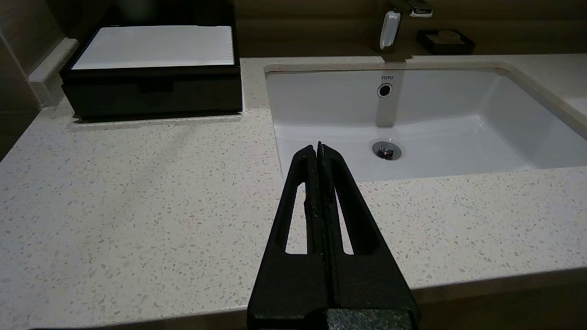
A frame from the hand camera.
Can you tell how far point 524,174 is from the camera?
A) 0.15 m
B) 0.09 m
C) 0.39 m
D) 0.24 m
C) 0.39 m
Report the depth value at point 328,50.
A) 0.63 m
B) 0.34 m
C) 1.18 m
A) 0.63 m
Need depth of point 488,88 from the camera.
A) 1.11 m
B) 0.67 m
B) 0.67 m
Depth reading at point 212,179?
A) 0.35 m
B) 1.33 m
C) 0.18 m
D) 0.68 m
A) 0.35 m
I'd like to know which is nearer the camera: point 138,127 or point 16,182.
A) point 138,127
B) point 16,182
B) point 16,182
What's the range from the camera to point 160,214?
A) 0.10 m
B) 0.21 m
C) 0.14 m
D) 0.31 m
D) 0.31 m
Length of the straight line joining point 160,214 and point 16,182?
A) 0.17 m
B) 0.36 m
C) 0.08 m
A) 0.17 m
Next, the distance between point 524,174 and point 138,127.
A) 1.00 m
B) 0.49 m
B) 0.49 m
